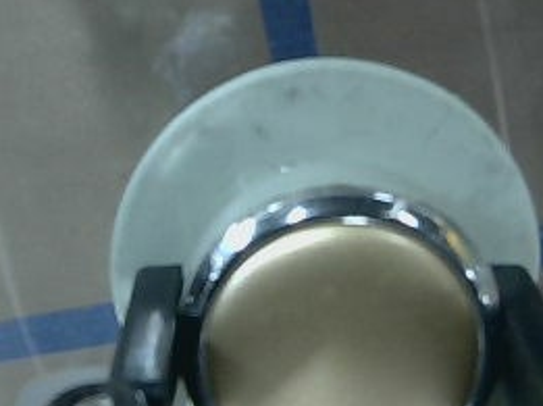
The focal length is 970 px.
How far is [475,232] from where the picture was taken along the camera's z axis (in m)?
0.156

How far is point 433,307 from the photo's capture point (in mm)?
134

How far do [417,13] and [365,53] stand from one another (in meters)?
0.013

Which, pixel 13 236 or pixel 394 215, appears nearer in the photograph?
pixel 394 215

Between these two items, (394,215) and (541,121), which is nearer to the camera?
(394,215)

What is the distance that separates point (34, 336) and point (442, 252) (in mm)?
119

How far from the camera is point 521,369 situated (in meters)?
0.133

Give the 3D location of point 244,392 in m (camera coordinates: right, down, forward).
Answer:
(-0.004, 0.026, 0.137)

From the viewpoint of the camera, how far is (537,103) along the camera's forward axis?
20.0cm

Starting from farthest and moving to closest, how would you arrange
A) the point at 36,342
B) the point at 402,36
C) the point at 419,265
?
1. the point at 36,342
2. the point at 402,36
3. the point at 419,265

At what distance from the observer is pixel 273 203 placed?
0.447ft

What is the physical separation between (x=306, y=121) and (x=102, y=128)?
6.6 cm

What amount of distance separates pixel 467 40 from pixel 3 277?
0.365ft

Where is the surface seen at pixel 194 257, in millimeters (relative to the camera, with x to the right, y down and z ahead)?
(-12, 8, 150)

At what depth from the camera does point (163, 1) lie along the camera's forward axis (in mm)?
194

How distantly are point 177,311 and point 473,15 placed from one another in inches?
3.60

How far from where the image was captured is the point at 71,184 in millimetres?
207

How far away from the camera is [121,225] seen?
0.160 meters

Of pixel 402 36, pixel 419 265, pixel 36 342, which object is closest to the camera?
pixel 419 265

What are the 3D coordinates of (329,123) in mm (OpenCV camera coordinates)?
(9, -12, 151)

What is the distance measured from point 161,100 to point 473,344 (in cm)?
9.2

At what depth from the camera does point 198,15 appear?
0.639 feet

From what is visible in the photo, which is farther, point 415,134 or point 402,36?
point 402,36
